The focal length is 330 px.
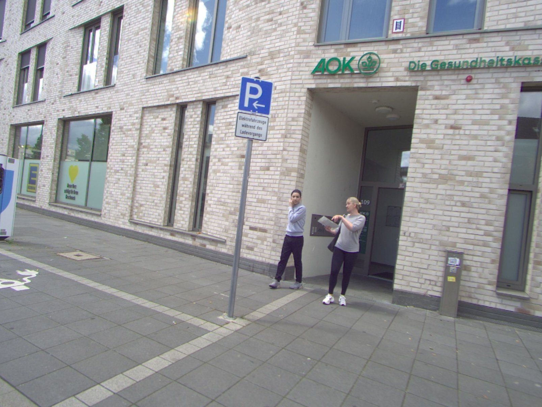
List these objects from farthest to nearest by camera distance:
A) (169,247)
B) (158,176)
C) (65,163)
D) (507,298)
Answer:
(65,163), (158,176), (169,247), (507,298)

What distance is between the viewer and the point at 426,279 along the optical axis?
5.88 meters

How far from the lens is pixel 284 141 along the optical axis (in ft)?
22.6

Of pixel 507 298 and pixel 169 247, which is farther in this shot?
pixel 169 247

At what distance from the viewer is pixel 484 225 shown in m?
5.63

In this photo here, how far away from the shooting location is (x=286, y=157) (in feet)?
22.6

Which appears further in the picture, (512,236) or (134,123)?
(134,123)

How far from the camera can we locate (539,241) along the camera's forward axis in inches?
212

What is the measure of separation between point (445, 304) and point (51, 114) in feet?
48.8

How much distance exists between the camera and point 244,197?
7.40 m

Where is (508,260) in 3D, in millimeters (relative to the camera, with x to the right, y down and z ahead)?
(3917, 912, 5693)

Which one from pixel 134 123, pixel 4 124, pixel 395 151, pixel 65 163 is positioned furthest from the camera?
pixel 4 124

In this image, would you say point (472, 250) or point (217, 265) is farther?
point (217, 265)

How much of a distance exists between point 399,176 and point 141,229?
838 cm

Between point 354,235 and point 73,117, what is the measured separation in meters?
11.6

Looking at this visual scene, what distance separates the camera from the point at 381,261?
1148cm

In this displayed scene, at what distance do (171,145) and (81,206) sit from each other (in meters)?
5.27

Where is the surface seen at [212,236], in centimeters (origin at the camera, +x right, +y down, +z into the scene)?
(-139, 75, 787)

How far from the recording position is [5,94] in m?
16.4

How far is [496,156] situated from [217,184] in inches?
216

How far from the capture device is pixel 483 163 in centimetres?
567

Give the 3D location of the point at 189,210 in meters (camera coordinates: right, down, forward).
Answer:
(-2.10, 0.16, 8.44)

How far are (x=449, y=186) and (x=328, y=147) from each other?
107 inches
